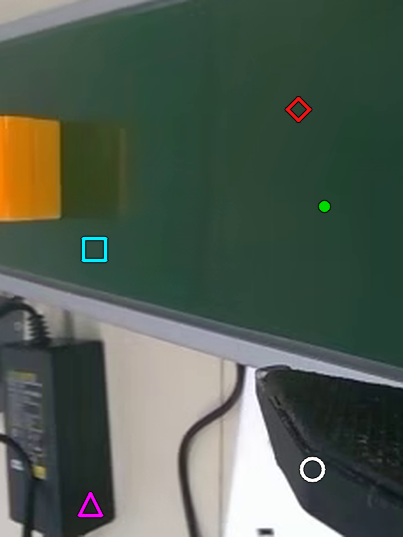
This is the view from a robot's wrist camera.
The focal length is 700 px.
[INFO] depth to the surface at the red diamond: 138 mm
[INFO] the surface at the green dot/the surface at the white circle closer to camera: the surface at the white circle
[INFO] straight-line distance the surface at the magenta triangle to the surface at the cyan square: 180 mm
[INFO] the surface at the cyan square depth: 198 mm
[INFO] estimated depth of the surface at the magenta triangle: 336 mm
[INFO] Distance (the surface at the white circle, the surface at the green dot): 67 mm
